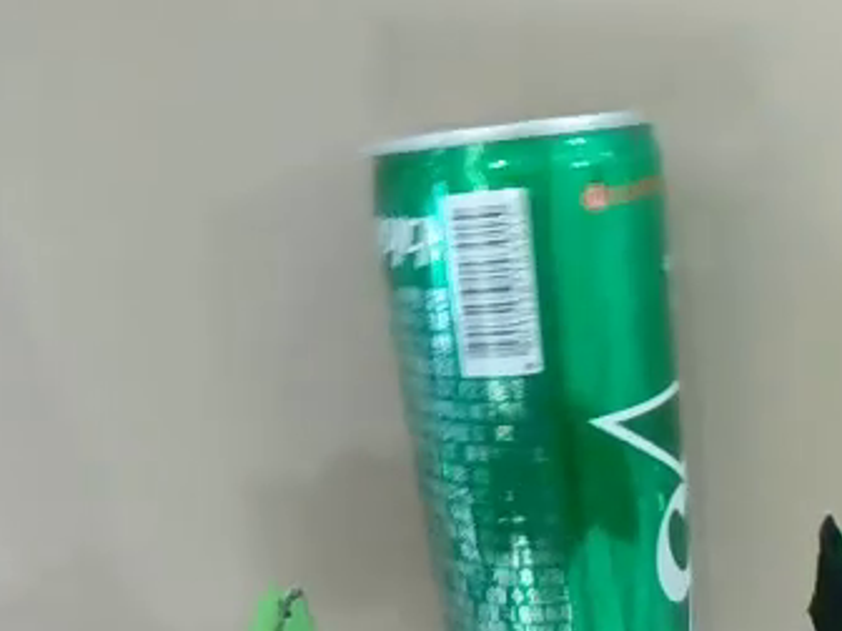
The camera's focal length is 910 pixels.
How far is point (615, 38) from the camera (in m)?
0.18
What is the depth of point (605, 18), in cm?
18.2
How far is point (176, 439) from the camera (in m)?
0.20
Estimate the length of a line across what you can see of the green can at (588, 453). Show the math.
True size: about 4.7 cm
Opposite edges: (419, 472), (681, 443)
Size in the image = sqrt((681 - 419)^2 + (472 - 443)^2) = 264 px
